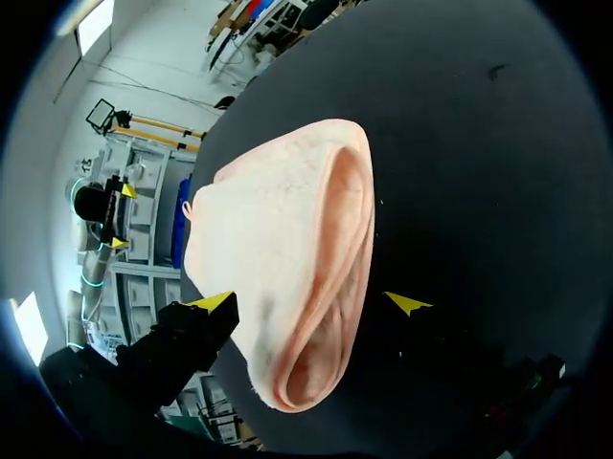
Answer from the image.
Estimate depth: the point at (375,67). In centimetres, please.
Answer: 12.5
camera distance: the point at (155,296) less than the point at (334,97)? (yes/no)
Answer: no
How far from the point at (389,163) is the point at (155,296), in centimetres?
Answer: 239.7
